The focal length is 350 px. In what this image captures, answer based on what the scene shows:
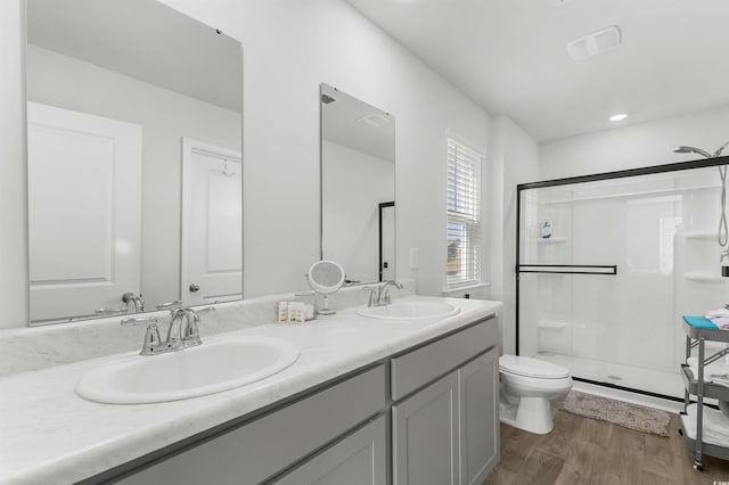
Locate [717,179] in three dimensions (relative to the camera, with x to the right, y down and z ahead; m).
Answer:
(2.70, -0.48, 2.67)

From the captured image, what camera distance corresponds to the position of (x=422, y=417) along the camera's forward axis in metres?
1.25

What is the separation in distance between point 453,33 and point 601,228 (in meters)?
2.37

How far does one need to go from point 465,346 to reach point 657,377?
2.57 meters

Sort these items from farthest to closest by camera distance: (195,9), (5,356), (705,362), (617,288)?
(617,288)
(705,362)
(195,9)
(5,356)

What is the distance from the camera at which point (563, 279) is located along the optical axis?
11.2 feet

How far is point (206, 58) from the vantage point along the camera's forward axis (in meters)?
1.25

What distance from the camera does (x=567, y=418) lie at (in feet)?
8.27

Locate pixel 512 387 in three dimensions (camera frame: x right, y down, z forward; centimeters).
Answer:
(98, 96, 231)

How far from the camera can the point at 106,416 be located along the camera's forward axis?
60 cm

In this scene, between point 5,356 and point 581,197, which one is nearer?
point 5,356

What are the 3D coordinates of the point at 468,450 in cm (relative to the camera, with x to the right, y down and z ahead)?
(47, 93, 156)

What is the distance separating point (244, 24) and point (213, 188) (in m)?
0.65

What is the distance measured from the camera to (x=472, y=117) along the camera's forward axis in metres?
2.94

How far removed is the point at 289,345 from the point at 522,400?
2.04m

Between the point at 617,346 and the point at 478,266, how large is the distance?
4.85ft

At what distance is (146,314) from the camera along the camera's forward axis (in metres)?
1.06

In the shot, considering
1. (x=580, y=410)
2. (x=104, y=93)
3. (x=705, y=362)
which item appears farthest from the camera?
(x=580, y=410)

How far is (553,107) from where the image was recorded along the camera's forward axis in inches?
123

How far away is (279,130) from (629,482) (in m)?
2.48

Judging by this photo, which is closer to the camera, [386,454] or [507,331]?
[386,454]

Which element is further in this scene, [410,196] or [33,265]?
[410,196]

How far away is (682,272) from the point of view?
292cm
